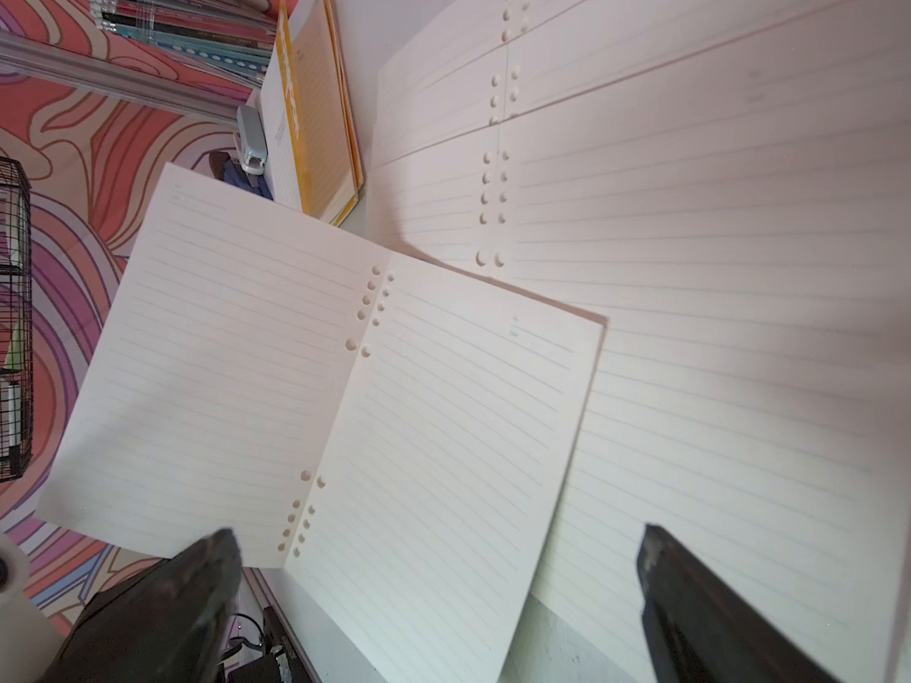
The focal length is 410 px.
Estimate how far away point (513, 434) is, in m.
0.205
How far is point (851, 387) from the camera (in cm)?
11.2
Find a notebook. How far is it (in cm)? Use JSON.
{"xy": [328, 398], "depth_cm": 28.9}
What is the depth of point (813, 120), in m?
0.118
